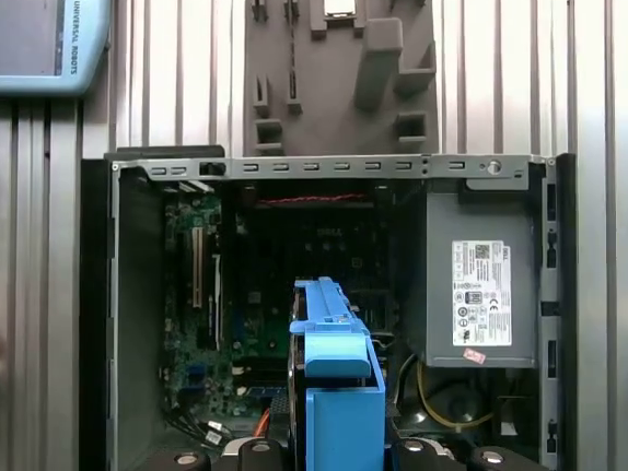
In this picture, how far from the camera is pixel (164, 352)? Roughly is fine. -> Maybe 18 in.
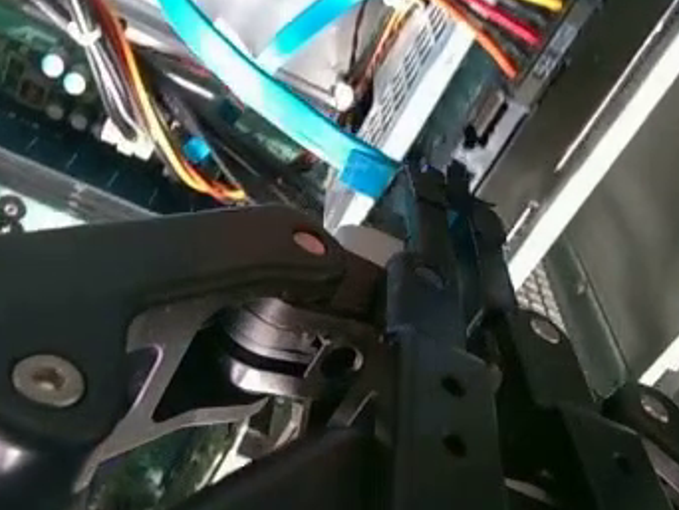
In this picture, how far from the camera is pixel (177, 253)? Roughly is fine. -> Maybe 4 in.
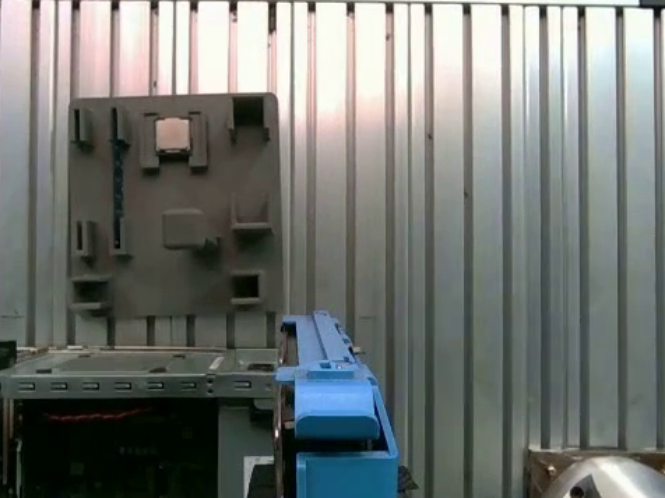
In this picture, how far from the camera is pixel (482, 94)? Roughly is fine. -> Maybe 23 in.
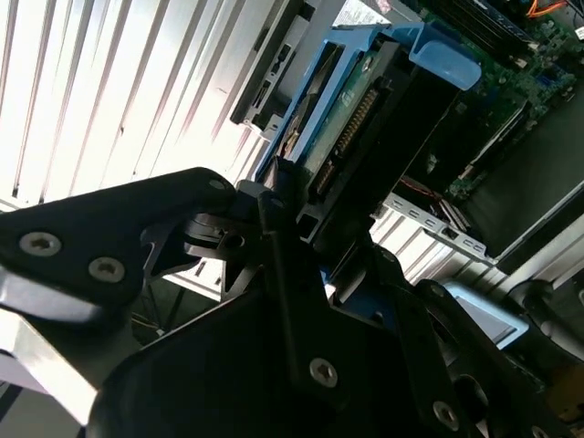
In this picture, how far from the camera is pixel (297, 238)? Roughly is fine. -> Maybe 4 in.
